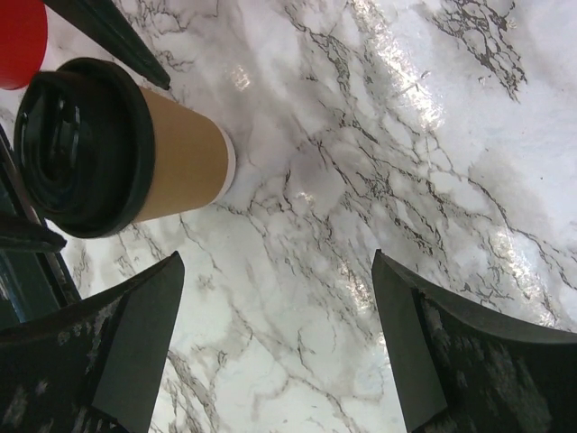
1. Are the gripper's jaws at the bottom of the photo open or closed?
Wide open
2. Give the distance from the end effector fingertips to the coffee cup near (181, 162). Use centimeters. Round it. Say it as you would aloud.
eight centimetres
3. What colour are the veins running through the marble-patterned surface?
The veins are grey.
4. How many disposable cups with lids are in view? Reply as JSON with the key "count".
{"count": 1}
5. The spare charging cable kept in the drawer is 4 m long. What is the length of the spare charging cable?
The spare charging cable is 4 m long.
